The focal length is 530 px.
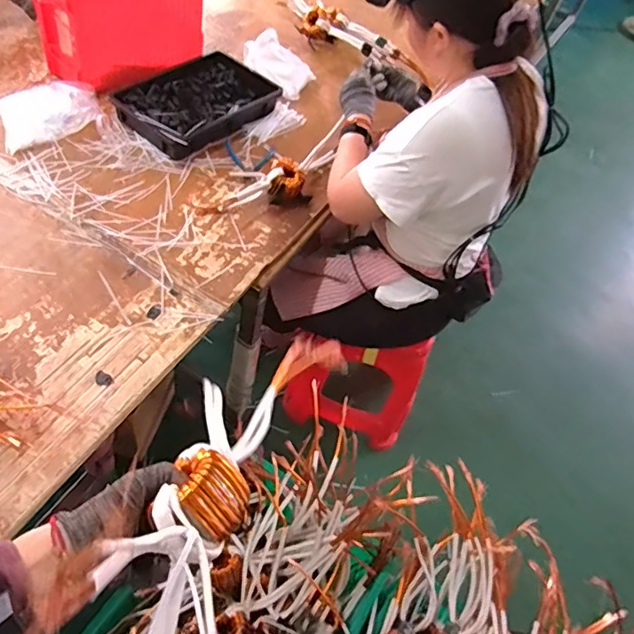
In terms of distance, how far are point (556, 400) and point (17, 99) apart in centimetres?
190.5

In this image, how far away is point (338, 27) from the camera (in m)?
1.576

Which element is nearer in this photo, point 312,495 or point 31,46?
point 312,495

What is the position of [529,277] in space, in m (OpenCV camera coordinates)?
(0.855, -0.160, 2.250)

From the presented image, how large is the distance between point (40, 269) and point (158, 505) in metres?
0.697

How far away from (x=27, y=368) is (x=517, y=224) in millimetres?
2175

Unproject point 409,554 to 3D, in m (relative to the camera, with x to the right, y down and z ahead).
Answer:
(0.183, 0.479, 1.085)

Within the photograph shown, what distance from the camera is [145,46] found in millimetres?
1287

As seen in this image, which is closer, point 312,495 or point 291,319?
point 312,495

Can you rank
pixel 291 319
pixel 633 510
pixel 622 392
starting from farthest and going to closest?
pixel 622 392 → pixel 633 510 → pixel 291 319

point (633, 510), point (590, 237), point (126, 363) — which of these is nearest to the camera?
point (126, 363)

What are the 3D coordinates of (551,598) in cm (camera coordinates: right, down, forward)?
(45.5, 55.1, 108.2)

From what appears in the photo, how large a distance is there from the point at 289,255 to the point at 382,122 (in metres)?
0.437

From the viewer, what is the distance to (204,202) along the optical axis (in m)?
1.129

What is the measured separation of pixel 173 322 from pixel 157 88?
0.675 meters

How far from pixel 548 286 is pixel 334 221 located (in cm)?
125.7

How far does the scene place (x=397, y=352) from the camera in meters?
1.362

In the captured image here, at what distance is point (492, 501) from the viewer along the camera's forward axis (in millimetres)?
1890

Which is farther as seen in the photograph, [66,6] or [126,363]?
[66,6]

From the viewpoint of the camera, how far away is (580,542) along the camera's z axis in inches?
67.86

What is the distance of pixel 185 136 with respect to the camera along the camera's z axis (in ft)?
3.886

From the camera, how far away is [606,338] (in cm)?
212.6

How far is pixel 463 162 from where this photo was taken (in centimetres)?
94.5
